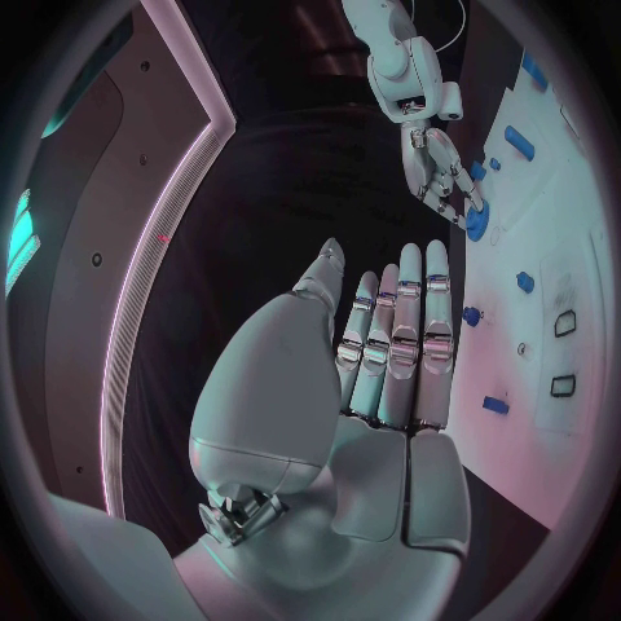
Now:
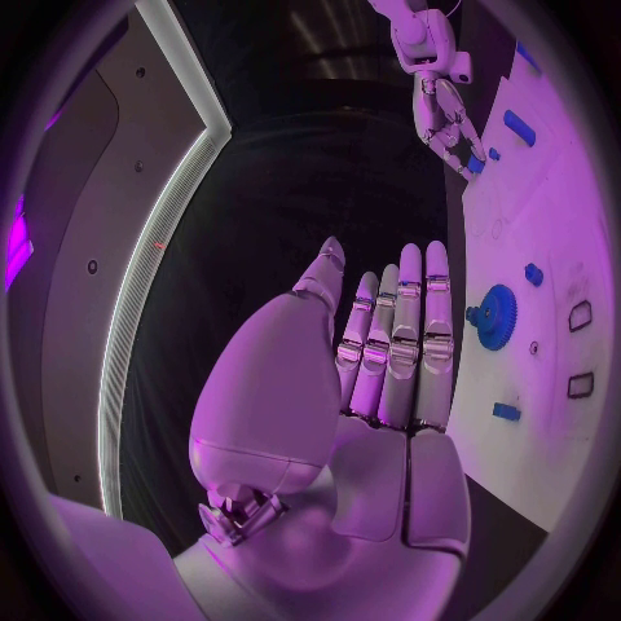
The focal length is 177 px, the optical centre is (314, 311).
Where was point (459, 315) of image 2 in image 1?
[458, 315]
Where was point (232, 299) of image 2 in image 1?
[237, 293]
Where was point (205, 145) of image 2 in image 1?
[208, 139]
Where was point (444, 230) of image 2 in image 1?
[445, 230]
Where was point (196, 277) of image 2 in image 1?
[200, 271]
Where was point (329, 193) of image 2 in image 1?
[333, 190]
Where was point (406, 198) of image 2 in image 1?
[409, 198]
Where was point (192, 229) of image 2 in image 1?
[196, 223]
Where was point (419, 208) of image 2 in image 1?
[422, 208]
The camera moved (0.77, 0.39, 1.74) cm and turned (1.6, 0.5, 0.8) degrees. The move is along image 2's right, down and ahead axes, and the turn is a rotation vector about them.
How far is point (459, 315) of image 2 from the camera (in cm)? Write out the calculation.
Same point in image 1: (458, 315)
Lens distortion: too large to triangulate
Depth by eye ~ 22.6 cm
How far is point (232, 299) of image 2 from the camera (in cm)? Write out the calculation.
Same point in image 1: (237, 293)
Lens distortion: small
Corrected for the turn = (237, 293) rotated by (-1.6, -0.5, -0.8) degrees = (235, 299)
Shift in x = 235 - 232 = 3 px, too small to triangulate
Depth by eye ~ 68.8 cm
